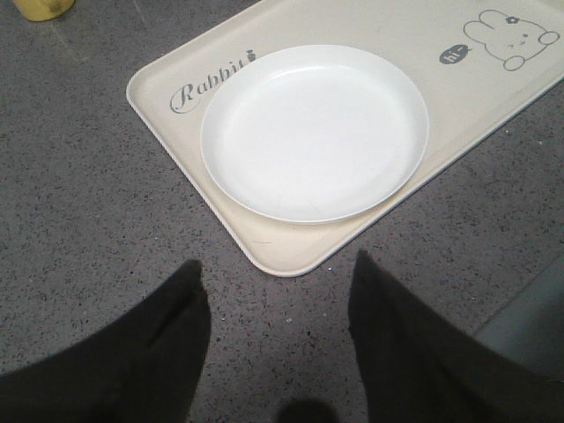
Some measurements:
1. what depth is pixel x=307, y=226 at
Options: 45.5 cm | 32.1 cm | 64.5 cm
32.1 cm
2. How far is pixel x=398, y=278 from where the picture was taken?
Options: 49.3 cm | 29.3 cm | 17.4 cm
29.3 cm
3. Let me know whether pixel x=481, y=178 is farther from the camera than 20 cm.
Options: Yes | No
Yes
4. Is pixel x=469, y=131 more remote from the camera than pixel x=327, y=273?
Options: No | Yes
Yes
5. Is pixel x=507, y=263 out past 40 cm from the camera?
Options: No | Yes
No
